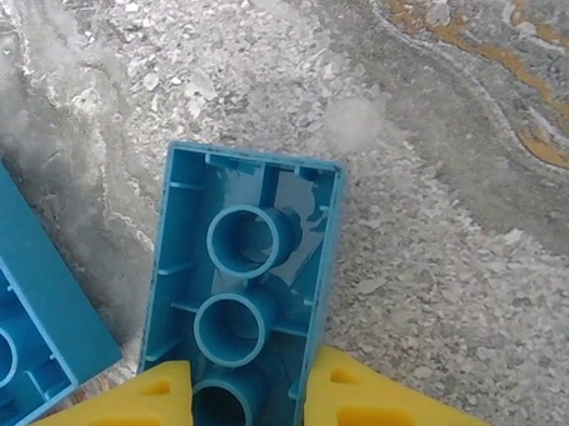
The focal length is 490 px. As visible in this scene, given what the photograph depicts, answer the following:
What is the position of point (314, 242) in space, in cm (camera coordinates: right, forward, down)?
(0.5, 9.3, 0.6)

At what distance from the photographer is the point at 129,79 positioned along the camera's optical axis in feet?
0.371

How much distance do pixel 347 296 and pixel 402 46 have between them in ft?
0.178

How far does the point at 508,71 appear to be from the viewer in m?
0.102

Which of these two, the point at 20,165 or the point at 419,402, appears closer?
the point at 419,402

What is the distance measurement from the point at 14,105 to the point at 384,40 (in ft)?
0.299

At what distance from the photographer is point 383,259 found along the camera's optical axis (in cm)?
10.5

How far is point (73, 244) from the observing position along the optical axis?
0.377 feet

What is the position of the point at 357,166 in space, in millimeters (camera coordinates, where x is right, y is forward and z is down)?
(15, 106, -10)

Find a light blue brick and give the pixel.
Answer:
(245, 262)

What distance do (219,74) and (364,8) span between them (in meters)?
0.035

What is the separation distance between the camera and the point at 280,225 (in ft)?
0.278

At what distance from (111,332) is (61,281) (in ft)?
0.060

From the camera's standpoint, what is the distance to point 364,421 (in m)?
0.073

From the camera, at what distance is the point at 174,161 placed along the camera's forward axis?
3.34 inches

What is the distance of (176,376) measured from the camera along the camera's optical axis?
82mm

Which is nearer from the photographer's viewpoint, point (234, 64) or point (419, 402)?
point (419, 402)

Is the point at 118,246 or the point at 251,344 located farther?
the point at 118,246
